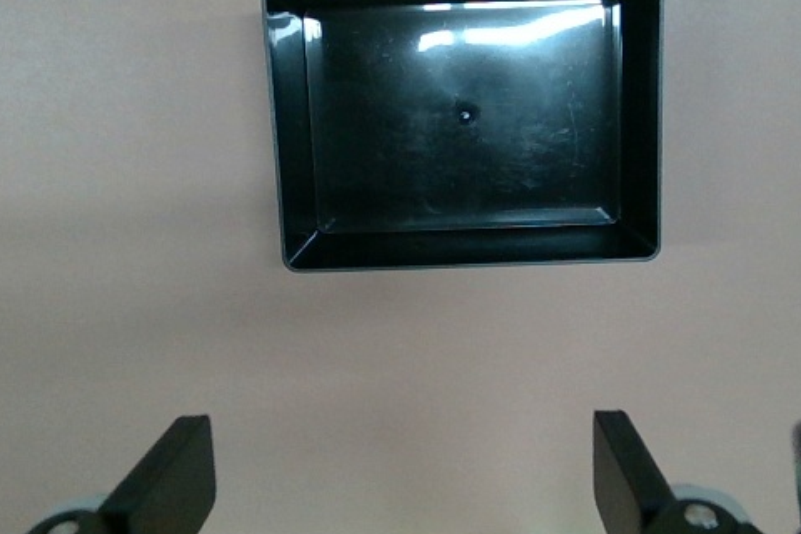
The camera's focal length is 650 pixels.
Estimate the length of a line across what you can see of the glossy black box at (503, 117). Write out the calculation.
Real span ≈ 32.6 cm
Edge pixels: (273, 126), (660, 112)
Span in pixels = sqrt((660 - 273)^2 + (126 - 112)^2) = 387 px
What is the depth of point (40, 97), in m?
0.636
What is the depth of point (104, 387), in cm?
68.6
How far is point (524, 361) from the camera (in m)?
0.670
